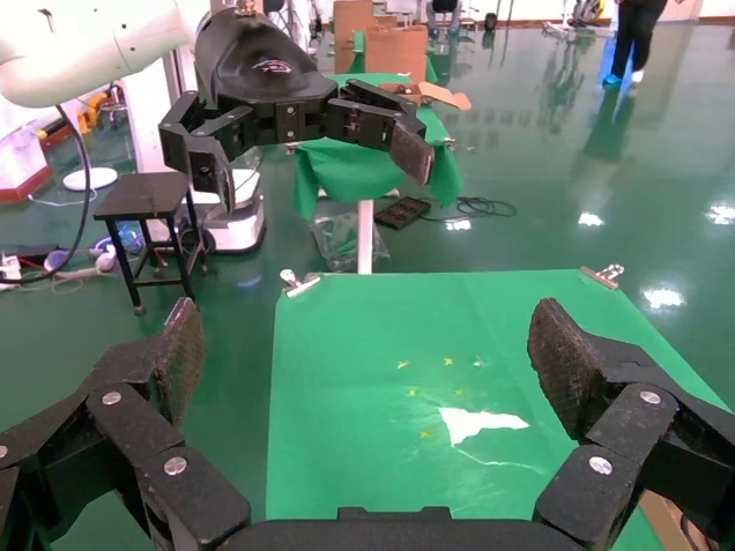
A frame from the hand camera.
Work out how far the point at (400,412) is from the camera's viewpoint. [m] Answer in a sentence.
The distance from the camera to the point at (400,412) is 0.65 metres.

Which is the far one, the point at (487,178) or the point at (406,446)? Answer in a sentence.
Of the point at (487,178) and the point at (406,446), the one sitting further away is the point at (487,178).

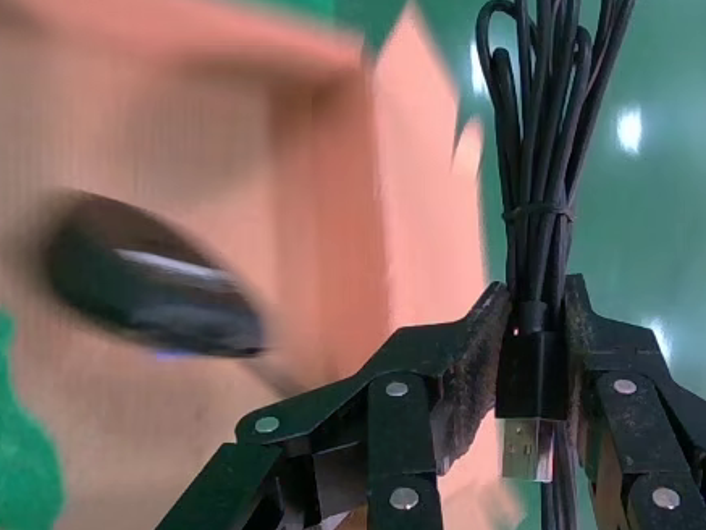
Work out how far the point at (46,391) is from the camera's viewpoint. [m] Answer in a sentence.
The distance from the camera to the point at (46,391) is 0.29 metres.

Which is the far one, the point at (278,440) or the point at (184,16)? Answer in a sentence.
Of the point at (278,440) and the point at (184,16), the one sitting further away is the point at (184,16).

